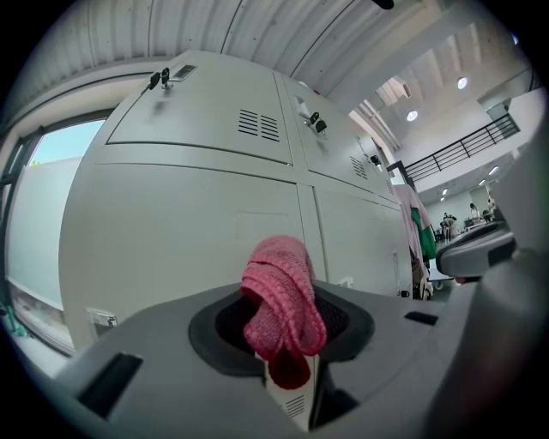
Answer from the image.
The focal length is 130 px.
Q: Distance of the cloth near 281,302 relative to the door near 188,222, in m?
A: 0.103 m
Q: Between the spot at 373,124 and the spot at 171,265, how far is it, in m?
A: 5.958 m
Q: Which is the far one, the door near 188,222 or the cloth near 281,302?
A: the door
